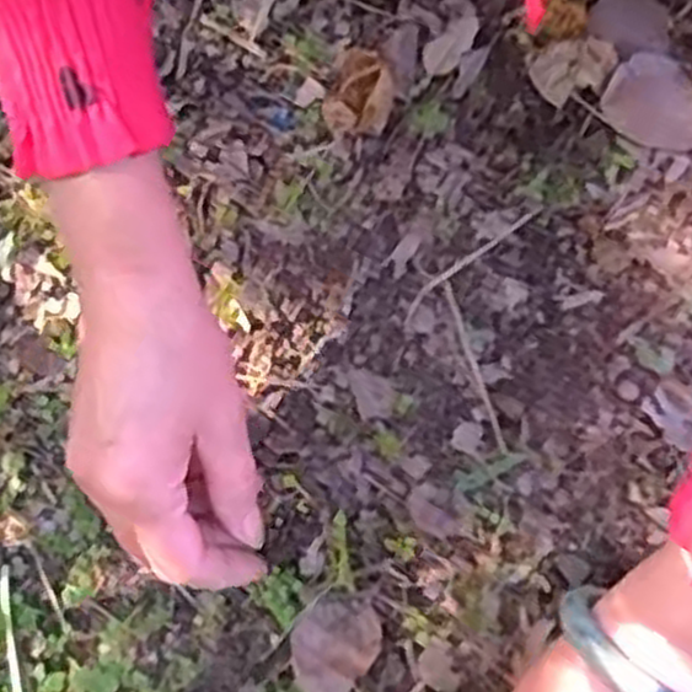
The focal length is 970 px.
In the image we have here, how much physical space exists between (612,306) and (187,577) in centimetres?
25.3

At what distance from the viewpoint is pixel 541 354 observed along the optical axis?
1.613 ft

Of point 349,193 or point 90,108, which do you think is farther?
point 349,193

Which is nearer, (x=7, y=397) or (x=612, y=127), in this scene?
(x=7, y=397)

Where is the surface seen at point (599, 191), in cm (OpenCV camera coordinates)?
(12.7, -7.9, 49.8)

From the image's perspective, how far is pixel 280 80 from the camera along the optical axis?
0.50 metres

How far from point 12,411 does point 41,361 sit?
26mm

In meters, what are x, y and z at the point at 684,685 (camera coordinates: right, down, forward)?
(0.117, 0.117, 0.367)

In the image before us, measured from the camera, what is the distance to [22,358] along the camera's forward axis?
0.46 metres

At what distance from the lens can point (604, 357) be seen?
0.49 meters

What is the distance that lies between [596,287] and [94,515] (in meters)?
0.27

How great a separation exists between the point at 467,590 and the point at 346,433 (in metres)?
0.09

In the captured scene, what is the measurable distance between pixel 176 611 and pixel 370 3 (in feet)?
1.07

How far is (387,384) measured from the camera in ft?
1.57

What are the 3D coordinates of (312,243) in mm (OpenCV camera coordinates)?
(-17, -51, 485)

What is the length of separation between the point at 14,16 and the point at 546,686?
31.4 cm

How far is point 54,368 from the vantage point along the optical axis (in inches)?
18.06

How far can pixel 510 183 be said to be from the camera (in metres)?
0.50

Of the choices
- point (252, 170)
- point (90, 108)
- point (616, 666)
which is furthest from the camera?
point (252, 170)

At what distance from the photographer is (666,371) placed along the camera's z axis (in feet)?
1.61

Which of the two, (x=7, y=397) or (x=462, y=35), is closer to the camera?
(x=7, y=397)

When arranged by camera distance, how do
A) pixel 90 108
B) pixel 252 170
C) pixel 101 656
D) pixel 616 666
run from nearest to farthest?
1. pixel 90 108
2. pixel 616 666
3. pixel 101 656
4. pixel 252 170

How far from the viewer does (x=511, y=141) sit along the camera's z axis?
511mm
